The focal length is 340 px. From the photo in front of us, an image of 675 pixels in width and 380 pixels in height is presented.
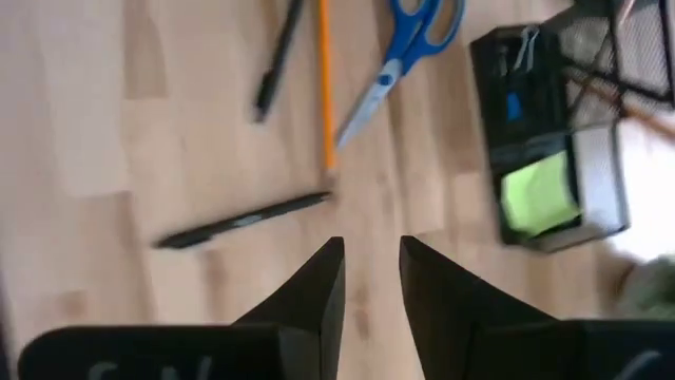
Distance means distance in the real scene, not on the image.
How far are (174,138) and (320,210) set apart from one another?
131 mm

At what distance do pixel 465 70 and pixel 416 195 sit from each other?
0.431ft

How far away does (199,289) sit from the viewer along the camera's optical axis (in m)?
0.280

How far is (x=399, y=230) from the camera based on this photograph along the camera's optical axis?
322 millimetres

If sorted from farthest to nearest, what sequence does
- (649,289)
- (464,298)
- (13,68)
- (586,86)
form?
(649,289)
(586,86)
(13,68)
(464,298)

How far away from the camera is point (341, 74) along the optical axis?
0.991 feet

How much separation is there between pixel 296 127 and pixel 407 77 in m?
0.113

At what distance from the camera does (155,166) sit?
268mm

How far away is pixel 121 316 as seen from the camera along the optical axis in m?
0.266

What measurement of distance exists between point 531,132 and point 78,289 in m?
0.389

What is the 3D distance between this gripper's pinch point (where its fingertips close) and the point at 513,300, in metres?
0.050

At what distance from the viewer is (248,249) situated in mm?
288

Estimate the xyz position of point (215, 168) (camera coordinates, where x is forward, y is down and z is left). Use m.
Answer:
(0.279, -0.018, 0.104)

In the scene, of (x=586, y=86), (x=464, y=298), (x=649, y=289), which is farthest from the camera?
(x=649, y=289)

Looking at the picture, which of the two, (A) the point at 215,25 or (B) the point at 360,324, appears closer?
(A) the point at 215,25

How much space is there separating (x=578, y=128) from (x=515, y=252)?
13.4 cm

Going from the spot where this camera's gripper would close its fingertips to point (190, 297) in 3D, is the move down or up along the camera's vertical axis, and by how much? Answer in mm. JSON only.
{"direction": "down", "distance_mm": 68}

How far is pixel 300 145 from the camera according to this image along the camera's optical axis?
0.296 metres

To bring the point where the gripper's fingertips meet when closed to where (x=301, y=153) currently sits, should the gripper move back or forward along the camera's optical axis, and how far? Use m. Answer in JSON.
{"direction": "forward", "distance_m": 0.187}

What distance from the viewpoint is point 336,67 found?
0.301m

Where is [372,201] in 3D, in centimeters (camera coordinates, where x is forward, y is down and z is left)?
(31.4, 1.0, -2.6)

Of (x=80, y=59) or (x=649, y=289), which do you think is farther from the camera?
(x=649, y=289)

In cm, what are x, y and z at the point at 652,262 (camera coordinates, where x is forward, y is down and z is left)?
(38.5, 8.1, -34.8)

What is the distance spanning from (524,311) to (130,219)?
284 millimetres

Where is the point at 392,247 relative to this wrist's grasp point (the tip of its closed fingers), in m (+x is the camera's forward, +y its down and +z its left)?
(0.212, 0.034, -0.035)

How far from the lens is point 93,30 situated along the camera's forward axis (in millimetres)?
254

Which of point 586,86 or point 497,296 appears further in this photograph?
point 586,86
